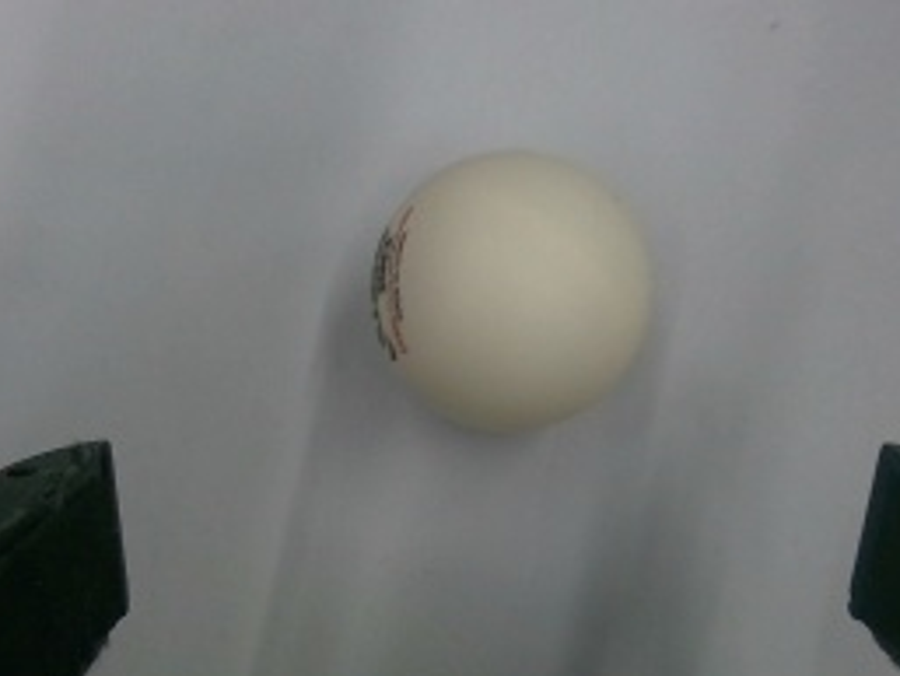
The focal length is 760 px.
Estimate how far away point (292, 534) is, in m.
0.135
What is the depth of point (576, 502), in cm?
13.0
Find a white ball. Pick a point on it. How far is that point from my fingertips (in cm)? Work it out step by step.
Where the fingertips would meet: pixel (485, 471), depth: about 11.4 cm
White ball: pixel (509, 288), depth: about 9.6 cm
Forward = object depth - fingertip depth = 9.6 - 11.4 = -1.8 cm
Right of the fingertips: about 0.2 cm
Down from the fingertips: about -2.4 cm
Total distance = sqrt(forward^2 + right^2 + down^2) = sqrt((-1.8)^2 + 0.2^2 + (-2.4)^2) = 3.0 cm
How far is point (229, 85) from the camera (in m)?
0.142
